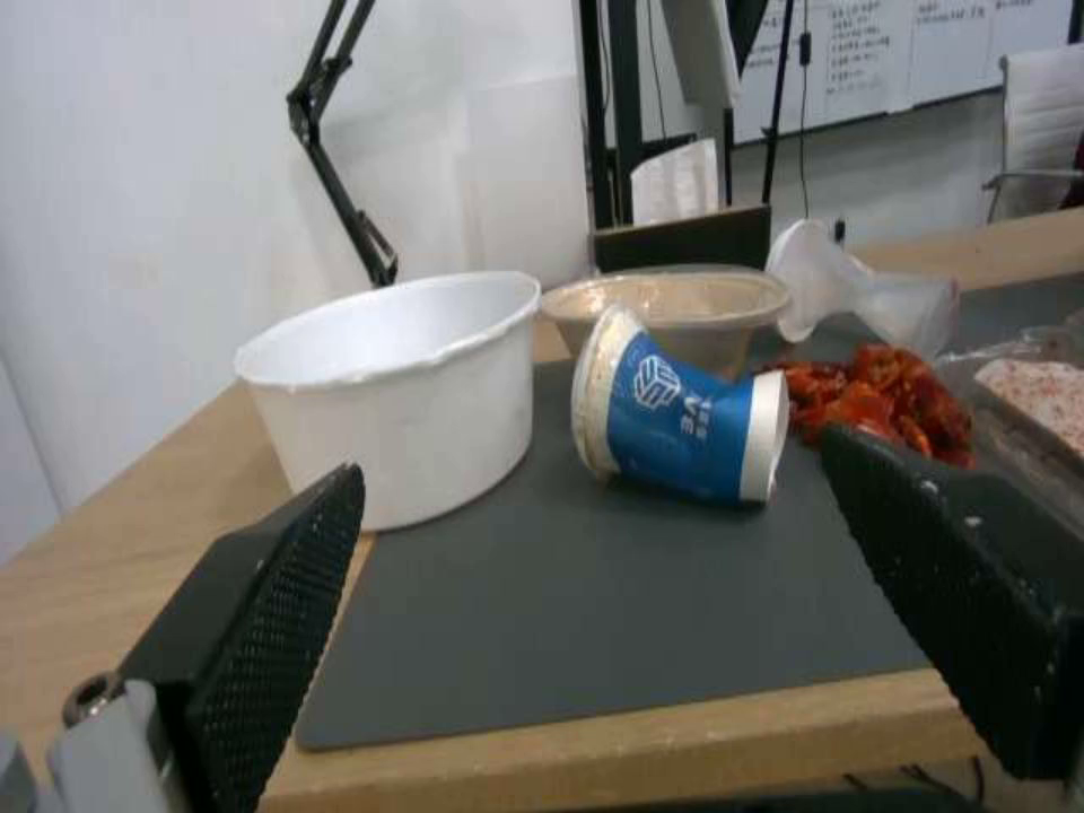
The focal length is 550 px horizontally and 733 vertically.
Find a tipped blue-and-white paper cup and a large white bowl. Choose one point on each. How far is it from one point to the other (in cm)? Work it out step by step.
Tipped blue-and-white paper cup: pixel (678, 411), depth: about 31.2 cm
Large white bowl: pixel (395, 373), depth: about 31.9 cm
Offset in the image plane: about 16.2 cm
Depth offset = 31.9 - 31.2 = 0.7 cm
Distance = sqrt(offset in the image plane^2 + depth offset^2) = sqrt(16.2^2 + 0.7^2) = 16.2 cm
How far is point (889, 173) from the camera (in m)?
2.66
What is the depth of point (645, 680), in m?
0.24
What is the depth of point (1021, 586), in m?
0.07
